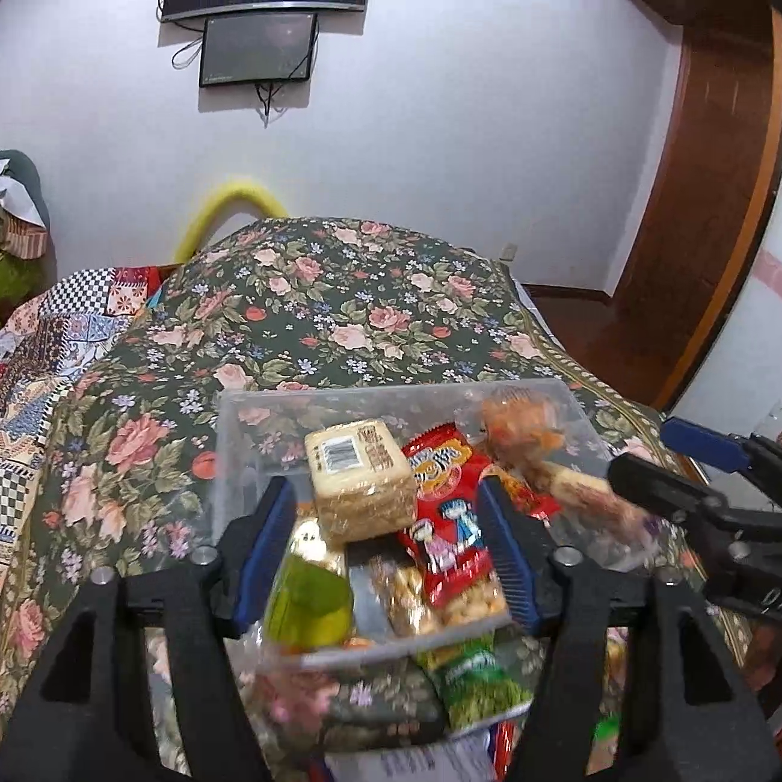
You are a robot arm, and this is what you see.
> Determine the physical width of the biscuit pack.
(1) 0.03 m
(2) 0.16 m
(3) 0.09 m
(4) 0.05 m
(4) 0.05 m
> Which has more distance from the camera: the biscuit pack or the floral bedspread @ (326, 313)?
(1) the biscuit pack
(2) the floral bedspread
(2) the floral bedspread
